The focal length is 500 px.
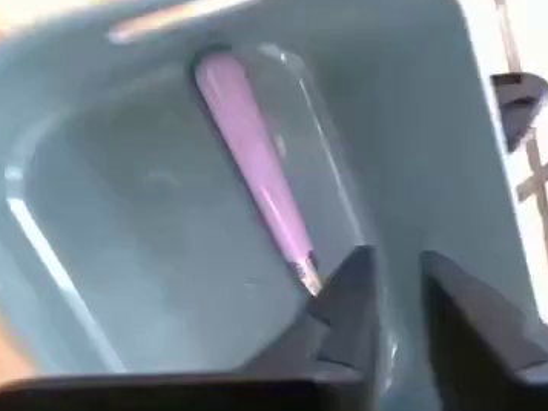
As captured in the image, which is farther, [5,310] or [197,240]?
[197,240]

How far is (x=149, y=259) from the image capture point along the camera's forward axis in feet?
0.599

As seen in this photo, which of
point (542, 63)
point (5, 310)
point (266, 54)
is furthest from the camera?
point (542, 63)

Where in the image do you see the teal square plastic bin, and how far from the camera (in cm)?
(445,137), 16.7 cm

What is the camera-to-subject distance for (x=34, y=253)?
0.166 metres

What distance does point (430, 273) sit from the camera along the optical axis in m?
0.090

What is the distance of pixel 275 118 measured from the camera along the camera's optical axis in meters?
0.195

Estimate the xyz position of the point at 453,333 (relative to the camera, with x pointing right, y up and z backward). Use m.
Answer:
(0.029, -0.021, -0.077)

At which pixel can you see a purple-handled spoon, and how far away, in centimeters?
[255,167], 19.2 centimeters

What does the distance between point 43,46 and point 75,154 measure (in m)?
0.076

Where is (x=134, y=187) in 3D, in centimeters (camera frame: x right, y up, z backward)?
(-4.6, 0.6, -17.7)

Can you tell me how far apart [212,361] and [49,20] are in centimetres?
14.2

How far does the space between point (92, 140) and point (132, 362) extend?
0.077 metres

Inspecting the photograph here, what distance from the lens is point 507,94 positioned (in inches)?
9.08

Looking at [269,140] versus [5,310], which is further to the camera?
[269,140]

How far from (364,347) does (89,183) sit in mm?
129

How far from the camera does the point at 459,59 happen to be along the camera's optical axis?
0.147 metres

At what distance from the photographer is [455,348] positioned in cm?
7.7

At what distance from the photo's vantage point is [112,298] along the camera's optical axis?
17.8 cm
